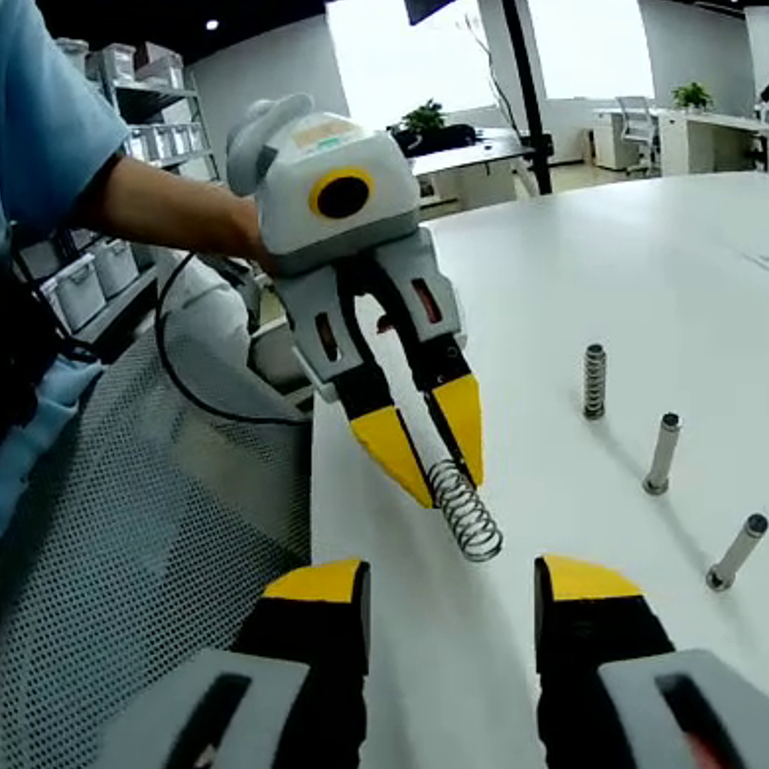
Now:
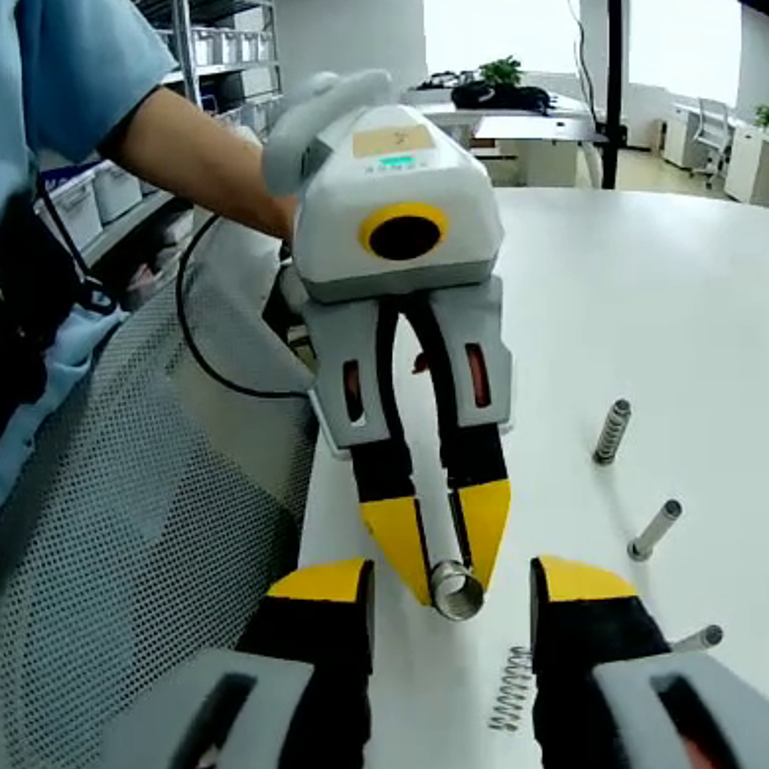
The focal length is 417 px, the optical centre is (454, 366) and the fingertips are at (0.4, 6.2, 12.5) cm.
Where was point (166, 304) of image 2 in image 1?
[147, 349]
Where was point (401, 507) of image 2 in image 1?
[386, 417]
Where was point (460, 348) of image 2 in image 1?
[407, 284]
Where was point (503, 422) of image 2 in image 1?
[457, 332]
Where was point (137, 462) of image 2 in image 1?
[134, 504]
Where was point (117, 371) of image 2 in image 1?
[105, 413]
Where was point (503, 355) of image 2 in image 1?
[444, 283]
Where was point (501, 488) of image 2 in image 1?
[468, 383]
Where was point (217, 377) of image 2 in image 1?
[203, 406]
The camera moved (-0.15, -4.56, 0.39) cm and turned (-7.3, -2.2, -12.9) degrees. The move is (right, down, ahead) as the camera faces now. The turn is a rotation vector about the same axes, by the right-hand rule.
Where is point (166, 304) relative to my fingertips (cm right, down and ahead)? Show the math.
Same point in image 1: (147, 349)
Lens distortion: too large to triangulate
Depth ≈ 23.6 cm
Right of the camera ≈ -19.9 cm
Down from the camera ≈ -4.3 cm
Offset = (right, down, depth) - fingertips = (-19.9, -4.3, 23.6) - (0.4, 6.2, 12.5) = (-20.3, -10.5, 11.1) cm
If I closed now, would that point be between the fingertips? no
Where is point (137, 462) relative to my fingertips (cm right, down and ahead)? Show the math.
Same point in image 1: (134, 504)
Lens distortion: too large to triangulate
Depth ≈ 19.2 cm
Right of the camera ≈ -19.1 cm
Down from the camera ≈ 5.8 cm
Offset = (right, down, depth) - fingertips = (-19.1, 5.8, 19.2) - (0.4, 6.2, 12.5) = (-19.5, -0.4, 6.7) cm
If I closed now, would that point be between the fingertips? no
